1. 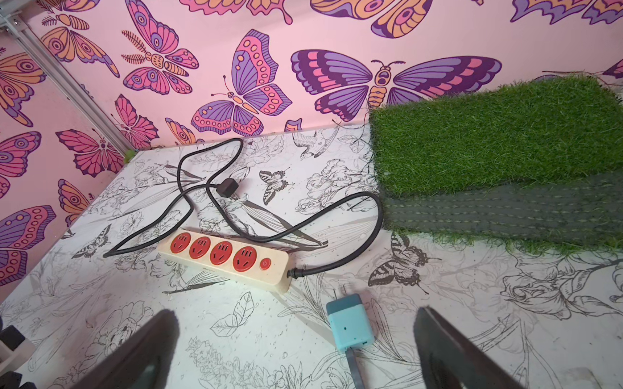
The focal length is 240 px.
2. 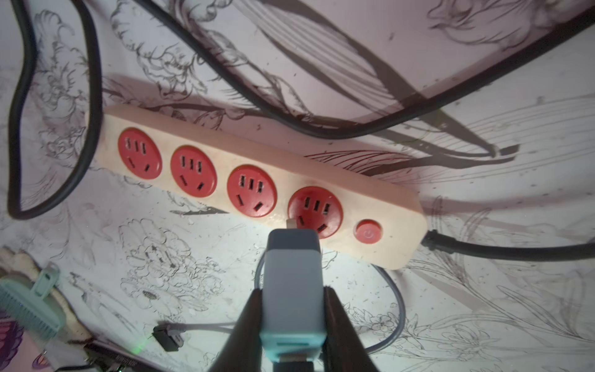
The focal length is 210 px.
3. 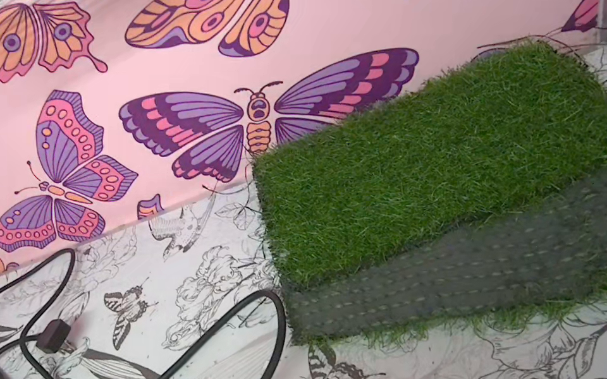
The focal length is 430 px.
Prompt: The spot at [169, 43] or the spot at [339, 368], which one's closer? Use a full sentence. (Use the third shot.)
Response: For the spot at [339, 368] versus the spot at [169, 43], closer to the camera is the spot at [339, 368].

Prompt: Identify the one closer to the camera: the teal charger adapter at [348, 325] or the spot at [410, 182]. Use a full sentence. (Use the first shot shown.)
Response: Weighing the teal charger adapter at [348, 325] against the spot at [410, 182] for camera distance, the nearer is the teal charger adapter at [348, 325].

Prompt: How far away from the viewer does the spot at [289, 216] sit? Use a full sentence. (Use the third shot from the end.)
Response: The distance between the lens and the spot at [289, 216] is 42.0 cm.

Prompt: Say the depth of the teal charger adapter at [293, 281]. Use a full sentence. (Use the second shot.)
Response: The distance from the camera to the teal charger adapter at [293, 281] comes out to 8.8 cm.

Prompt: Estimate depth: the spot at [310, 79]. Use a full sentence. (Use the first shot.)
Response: The spot at [310, 79] lies at roughly 52.2 cm from the camera.

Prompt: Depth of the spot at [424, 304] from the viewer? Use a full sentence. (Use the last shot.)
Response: Along the camera's viewing axis, the spot at [424, 304] is 36.7 cm out.

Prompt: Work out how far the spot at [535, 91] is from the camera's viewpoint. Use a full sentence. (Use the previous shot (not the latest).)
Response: The depth of the spot at [535, 91] is 11.0 cm.

